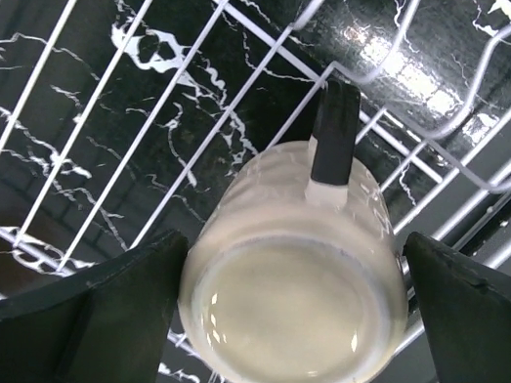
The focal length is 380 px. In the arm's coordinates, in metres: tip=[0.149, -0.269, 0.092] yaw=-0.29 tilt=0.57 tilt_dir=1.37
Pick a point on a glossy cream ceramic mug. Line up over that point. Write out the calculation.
Glossy cream ceramic mug: at (294, 304)
Going straight down, the gripper lands at: (298, 239)
Offset right in the picture: about 0.000 m
Offset up in the picture: about -0.011 m
Picture right, in the arm's axes = (cos(yaw), sin(yaw)) = (cos(-0.29), sin(-0.29)) = (0.958, -0.286)
Picture up, in the arm's axes = (-sin(yaw), cos(yaw)) = (0.286, 0.958)
Move = offset right * picture right + offset up * picture up = 0.000 * (0.958, -0.286) + (-0.011) * (0.286, 0.958) = (-0.003, -0.011) m
Goal = tip + move = (0.149, -0.269) + (-0.003, -0.011) = (0.146, -0.280) m
Length of the move = sqrt((-0.003)^2 + (-0.011)^2) = 0.011 m
Lined up already (within 0.02 m)? 0.011 < 0.02, so yes
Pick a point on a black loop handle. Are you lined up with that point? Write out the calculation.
Black loop handle: at (335, 127)
Going straight down, the gripper lands at: (298, 239)
Offset right in the picture: about 0.013 m
Offset up in the picture: about 0.045 m
Picture right, in the arm's axes = (cos(yaw), sin(yaw)) = (cos(-0.29), sin(-0.29)) = (0.958, -0.286)
Picture up, in the arm's axes = (-sin(yaw), cos(yaw)) = (0.286, 0.958)
Move = offset right * picture right + offset up * picture up = 0.013 * (0.958, -0.286) + 0.045 * (0.286, 0.958) = (0.025, 0.039) m
Goal = tip + move = (0.149, -0.269) + (0.025, 0.039) = (0.174, -0.230) m
Length of the move = sqrt(0.025^2 + 0.039^2) = 0.046 m
Lined up (within 0.02 m)? 0.046 >= 0.02, so no
